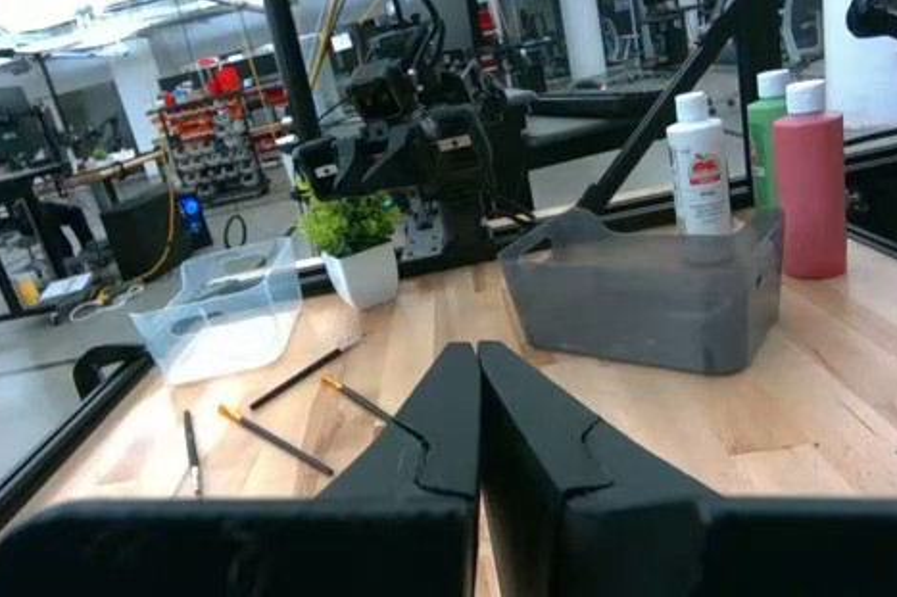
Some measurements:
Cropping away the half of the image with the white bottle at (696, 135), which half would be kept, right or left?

Left.

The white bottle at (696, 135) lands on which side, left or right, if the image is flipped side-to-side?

Left.

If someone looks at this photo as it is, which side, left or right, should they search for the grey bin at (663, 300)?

Right.

